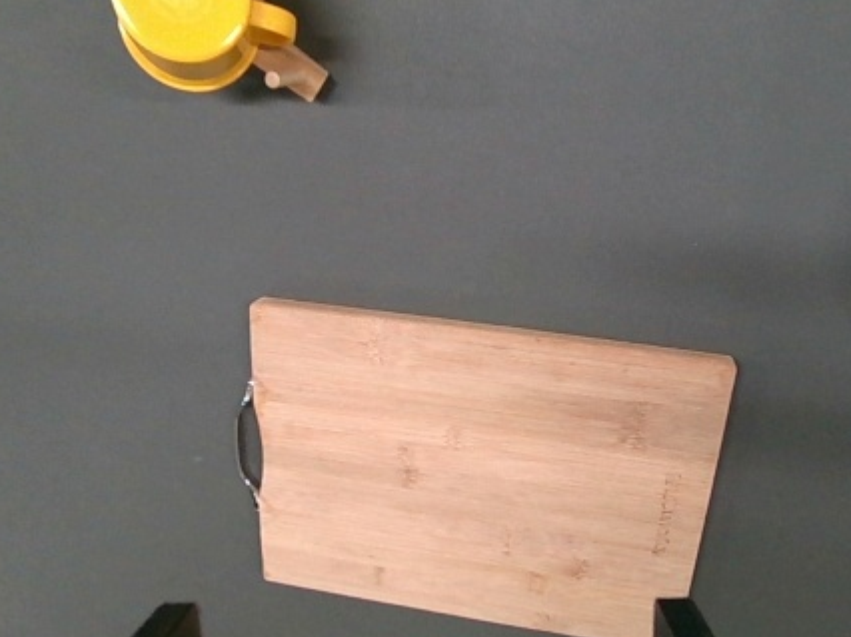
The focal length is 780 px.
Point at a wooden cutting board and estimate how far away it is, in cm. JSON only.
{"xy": [498, 474], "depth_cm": 55.1}
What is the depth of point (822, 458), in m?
0.52
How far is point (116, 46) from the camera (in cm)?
50.2
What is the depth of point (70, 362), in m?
0.60
